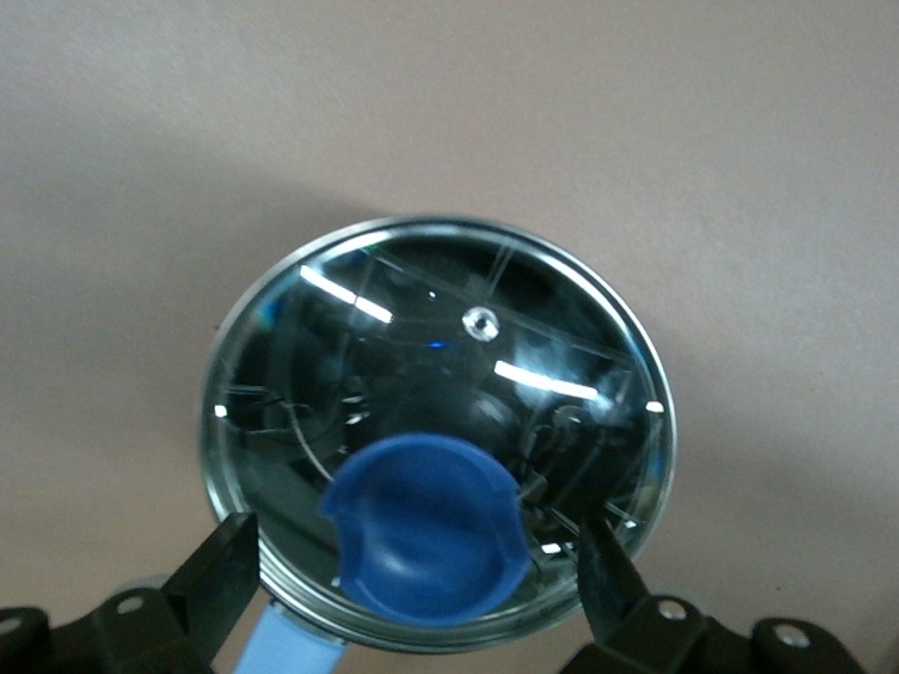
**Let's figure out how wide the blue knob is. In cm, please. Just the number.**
5.2

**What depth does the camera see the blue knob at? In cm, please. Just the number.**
15.2

